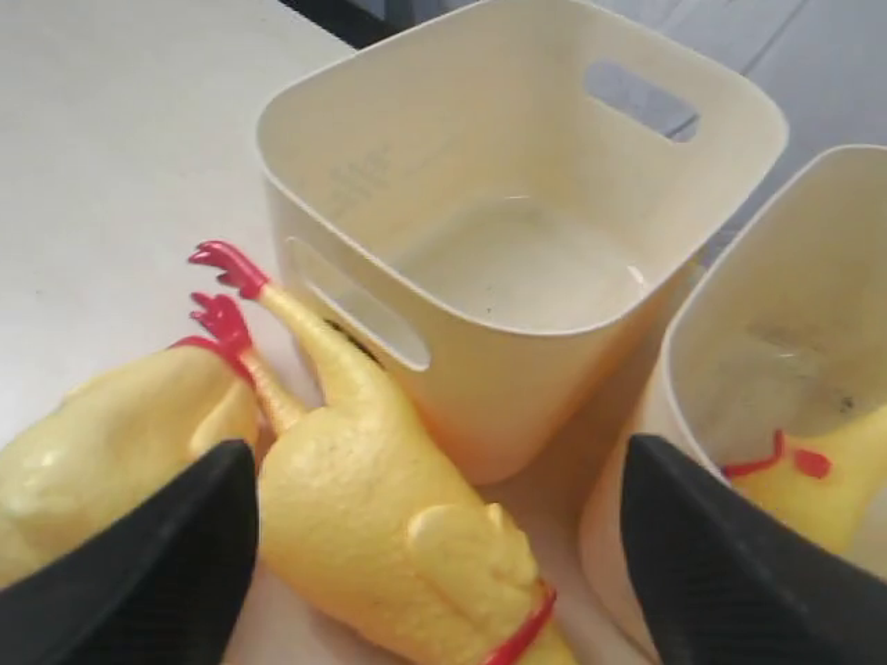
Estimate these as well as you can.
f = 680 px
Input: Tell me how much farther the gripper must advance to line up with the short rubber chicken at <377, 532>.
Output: 100 mm
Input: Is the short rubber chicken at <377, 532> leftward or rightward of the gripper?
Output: left
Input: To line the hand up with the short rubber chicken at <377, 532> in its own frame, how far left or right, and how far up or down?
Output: left 21 mm and down 91 mm
